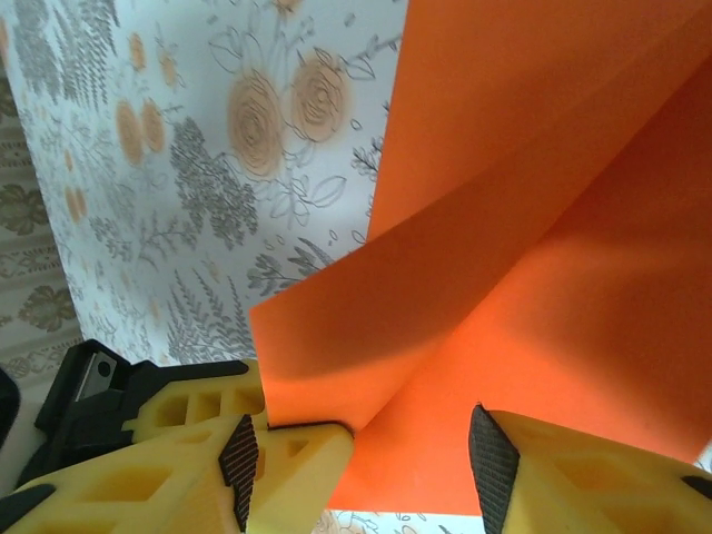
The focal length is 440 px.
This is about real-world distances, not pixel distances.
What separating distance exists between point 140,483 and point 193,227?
191mm

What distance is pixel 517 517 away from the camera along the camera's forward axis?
70mm

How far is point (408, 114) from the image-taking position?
0.398 feet

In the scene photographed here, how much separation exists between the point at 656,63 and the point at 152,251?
29.8 cm

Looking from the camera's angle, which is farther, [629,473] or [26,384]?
[26,384]

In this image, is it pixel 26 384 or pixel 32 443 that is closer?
pixel 32 443

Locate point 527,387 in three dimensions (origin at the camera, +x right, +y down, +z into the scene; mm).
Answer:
(45, 33, 116)

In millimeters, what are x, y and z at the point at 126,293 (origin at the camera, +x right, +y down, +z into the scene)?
(-203, 23, 375)

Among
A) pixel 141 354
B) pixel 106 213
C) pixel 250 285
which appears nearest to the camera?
pixel 250 285

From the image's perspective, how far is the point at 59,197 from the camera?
1.537ft

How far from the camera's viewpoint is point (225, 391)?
13.9cm

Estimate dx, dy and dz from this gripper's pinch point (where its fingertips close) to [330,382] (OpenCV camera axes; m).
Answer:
(-0.009, -0.005, 0.023)

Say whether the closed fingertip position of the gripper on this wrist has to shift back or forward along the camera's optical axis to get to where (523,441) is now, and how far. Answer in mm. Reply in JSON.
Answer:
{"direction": "back", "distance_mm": 19}

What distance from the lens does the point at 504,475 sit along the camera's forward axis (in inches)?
2.96

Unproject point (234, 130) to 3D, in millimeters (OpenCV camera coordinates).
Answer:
(-54, -59, 188)

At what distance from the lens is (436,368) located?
0.134 metres

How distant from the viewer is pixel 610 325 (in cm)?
9.8

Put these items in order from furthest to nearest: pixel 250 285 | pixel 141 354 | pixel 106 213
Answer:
pixel 141 354, pixel 106 213, pixel 250 285

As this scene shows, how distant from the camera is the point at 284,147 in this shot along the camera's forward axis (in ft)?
0.544

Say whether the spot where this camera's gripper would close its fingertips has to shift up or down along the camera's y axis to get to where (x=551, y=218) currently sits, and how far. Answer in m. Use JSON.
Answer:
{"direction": "up", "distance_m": 0.046}

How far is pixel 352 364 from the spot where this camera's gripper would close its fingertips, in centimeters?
2.2

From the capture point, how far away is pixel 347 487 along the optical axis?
17.1cm

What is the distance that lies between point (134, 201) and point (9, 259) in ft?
1.338

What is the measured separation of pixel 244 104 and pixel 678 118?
15.0 cm

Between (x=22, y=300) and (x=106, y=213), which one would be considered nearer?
(x=106, y=213)

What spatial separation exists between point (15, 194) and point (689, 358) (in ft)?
2.335

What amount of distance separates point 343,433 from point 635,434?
77 mm
